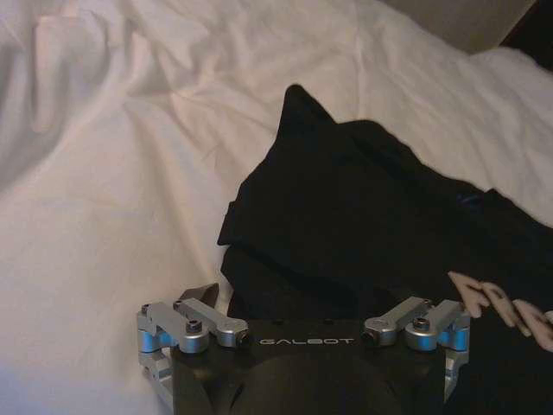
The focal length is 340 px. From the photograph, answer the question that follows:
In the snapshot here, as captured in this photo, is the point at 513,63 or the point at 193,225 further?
the point at 513,63

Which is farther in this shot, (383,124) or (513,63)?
(513,63)

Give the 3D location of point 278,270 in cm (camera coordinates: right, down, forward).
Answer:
(-0.1, 3.7, 21.9)

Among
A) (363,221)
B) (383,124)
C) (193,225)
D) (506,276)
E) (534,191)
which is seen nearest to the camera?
(193,225)

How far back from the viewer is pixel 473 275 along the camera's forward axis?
12.08 inches

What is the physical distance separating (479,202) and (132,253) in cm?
38.2

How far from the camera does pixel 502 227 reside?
15.33 inches

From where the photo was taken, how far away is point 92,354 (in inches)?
6.35

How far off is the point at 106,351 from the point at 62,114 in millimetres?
195

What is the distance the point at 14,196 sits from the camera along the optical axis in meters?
0.207

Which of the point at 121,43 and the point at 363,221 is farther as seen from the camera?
the point at 121,43

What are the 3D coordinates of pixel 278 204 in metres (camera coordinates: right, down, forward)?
(-0.001, -0.006, 0.254)

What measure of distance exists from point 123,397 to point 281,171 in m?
0.187

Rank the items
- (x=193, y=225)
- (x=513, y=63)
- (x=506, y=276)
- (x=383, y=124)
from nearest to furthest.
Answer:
(x=193, y=225)
(x=506, y=276)
(x=383, y=124)
(x=513, y=63)

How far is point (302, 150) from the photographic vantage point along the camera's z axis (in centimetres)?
30.6

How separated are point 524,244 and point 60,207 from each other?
458 millimetres

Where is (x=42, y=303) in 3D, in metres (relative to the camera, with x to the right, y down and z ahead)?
(-0.119, 0.046, 0.168)

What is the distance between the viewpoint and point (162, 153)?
10.17 inches

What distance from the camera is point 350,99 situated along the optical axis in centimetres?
45.5

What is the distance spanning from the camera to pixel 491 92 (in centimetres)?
86.6

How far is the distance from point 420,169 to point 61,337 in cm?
36.3

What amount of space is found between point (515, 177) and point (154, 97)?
560 millimetres

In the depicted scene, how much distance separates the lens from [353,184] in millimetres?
310
